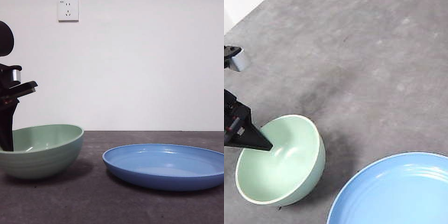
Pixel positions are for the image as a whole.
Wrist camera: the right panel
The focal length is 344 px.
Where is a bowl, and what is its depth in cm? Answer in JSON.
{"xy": [290, 160], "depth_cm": 51.8}
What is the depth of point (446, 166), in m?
0.427
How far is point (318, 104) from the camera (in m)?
0.596
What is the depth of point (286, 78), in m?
0.669
